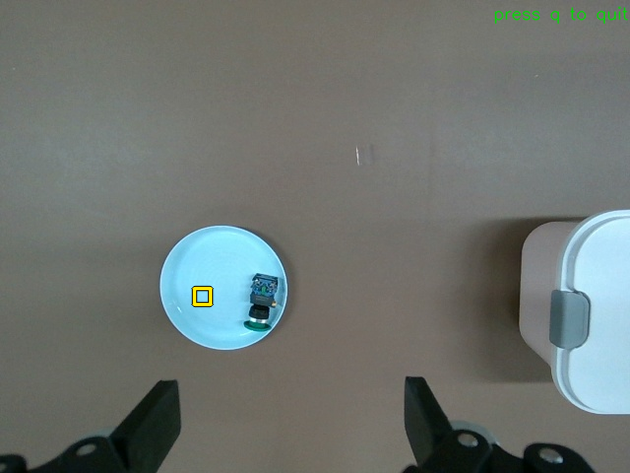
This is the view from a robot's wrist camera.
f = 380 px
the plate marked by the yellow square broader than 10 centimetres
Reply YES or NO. YES
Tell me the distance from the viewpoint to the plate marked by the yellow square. 56.8 centimetres
